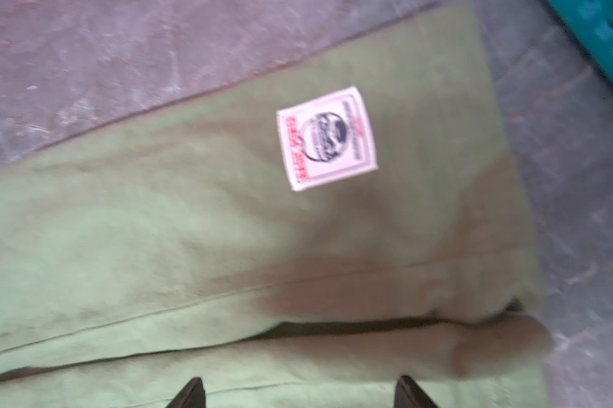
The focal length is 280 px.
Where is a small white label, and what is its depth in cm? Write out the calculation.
Location: (326, 140)
Edges: (282, 150), (370, 126)
Apparent size = sqrt((370 - 282)^2 + (150 - 126)^2) = 91 px
Physical size ≈ 4.4 cm
Depth = focal length * physical size / apparent size = 280 * 4.4 / 91 = 13.5 cm
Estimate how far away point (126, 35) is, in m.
0.174
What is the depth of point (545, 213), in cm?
12.8
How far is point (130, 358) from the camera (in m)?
0.157
